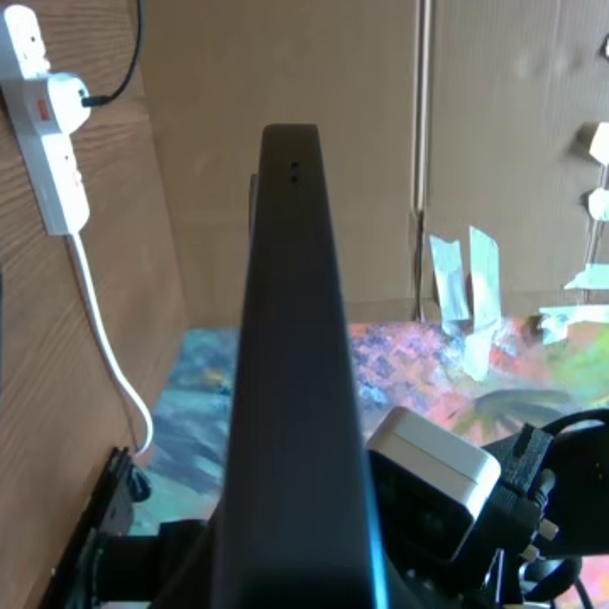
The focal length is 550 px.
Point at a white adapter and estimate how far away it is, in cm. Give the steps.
Position in the image: (44, 95)
Edges: (14, 126), (82, 105)
Size in pixels = √((82 − 14)² + (126 − 105)²) = 71 px
Real size ≈ 6.3 cm
Distance from the camera = focal length × real size ÷ size in pixels = 550 × 6.3 ÷ 71 = 48.8 cm
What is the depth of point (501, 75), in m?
0.860
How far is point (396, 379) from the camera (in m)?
1.127
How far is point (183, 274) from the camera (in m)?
1.023
